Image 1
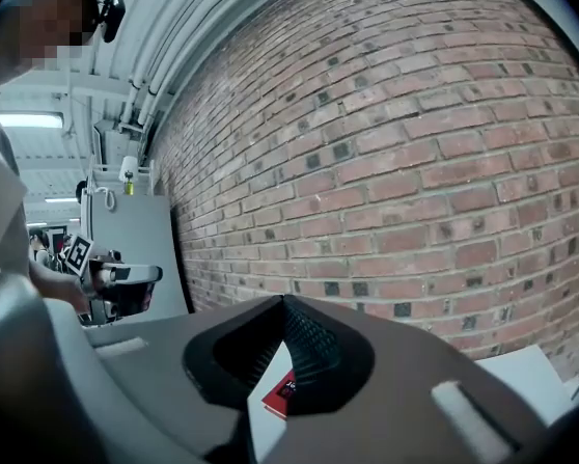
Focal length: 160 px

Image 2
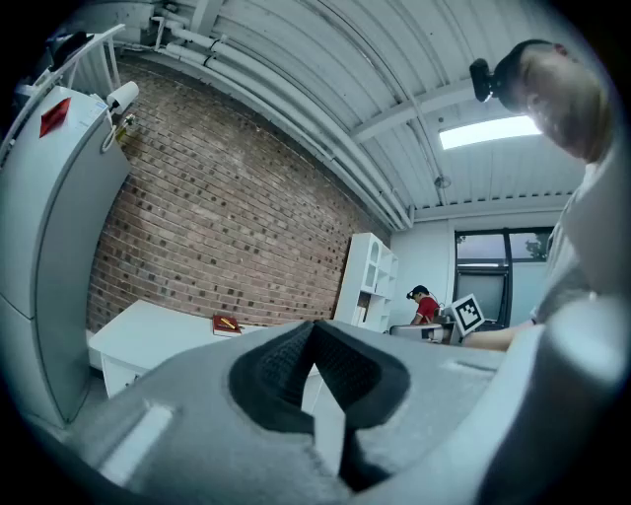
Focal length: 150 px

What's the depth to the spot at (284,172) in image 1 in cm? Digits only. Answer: 45.3
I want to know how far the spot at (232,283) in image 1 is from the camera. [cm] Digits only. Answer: 67.3
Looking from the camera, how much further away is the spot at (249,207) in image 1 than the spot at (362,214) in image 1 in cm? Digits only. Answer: 20.0
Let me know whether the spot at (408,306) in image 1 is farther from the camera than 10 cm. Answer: Yes.
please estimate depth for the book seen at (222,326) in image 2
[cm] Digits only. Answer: 78.7
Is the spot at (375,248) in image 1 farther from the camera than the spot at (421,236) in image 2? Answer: No.
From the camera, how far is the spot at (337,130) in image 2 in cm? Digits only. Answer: 113.0
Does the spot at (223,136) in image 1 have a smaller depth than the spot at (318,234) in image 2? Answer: Yes.
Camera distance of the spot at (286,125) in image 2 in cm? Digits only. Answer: 122.2
